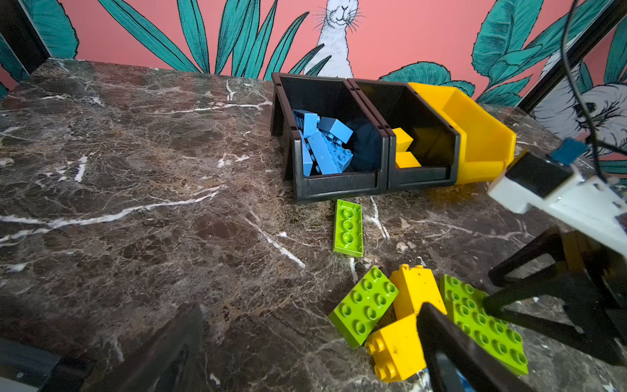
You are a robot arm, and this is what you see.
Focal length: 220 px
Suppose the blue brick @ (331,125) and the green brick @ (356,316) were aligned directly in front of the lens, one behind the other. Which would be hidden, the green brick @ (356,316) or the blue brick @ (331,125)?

the blue brick

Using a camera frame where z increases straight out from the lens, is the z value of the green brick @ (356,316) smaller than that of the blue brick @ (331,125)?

yes

